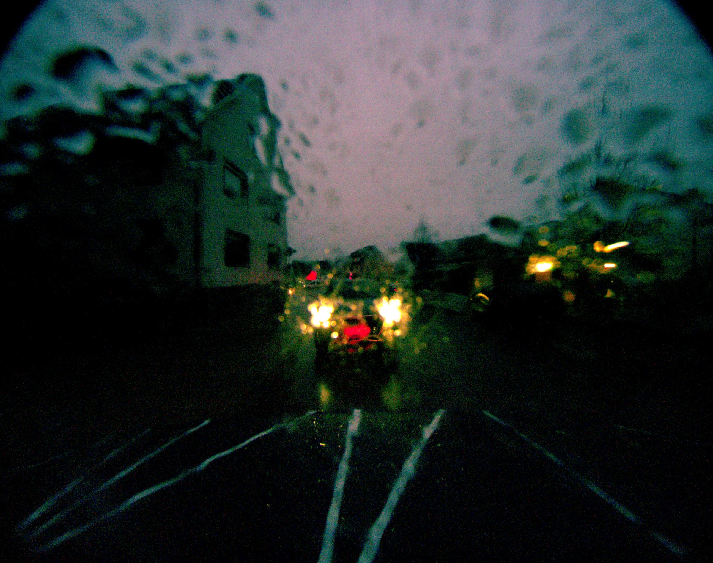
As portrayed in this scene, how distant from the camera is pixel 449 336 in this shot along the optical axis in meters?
7.52

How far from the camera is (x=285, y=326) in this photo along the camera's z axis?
373 inches

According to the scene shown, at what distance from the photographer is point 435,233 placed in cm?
1990

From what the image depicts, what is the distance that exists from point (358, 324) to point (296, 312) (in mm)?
8933

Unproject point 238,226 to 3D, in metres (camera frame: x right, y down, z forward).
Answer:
(-5.00, -2.41, 10.50)

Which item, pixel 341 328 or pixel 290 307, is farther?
pixel 290 307

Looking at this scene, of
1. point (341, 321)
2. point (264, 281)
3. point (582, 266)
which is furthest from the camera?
point (582, 266)

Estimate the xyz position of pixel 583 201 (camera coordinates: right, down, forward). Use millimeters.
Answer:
(6461, -2382, 7185)

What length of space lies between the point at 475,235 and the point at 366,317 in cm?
5252

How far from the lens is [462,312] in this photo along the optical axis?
1315 cm

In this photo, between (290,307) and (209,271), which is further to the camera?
(290,307)

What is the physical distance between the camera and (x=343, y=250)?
47.2 meters

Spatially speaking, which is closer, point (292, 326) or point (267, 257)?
point (292, 326)

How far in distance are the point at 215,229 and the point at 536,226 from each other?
51.3 metres

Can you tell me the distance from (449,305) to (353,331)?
12.8 meters

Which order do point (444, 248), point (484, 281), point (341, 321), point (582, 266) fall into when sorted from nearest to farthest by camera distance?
point (341, 321)
point (582, 266)
point (484, 281)
point (444, 248)

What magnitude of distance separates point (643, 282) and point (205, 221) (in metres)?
30.4

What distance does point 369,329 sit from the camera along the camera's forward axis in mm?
5143

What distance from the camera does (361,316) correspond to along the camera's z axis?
5.12m

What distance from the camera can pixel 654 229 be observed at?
19.6 meters

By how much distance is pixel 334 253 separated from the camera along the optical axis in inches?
1859

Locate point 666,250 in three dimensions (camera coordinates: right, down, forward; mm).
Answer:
(23371, -2576, 18959)

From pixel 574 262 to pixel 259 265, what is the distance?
1697cm
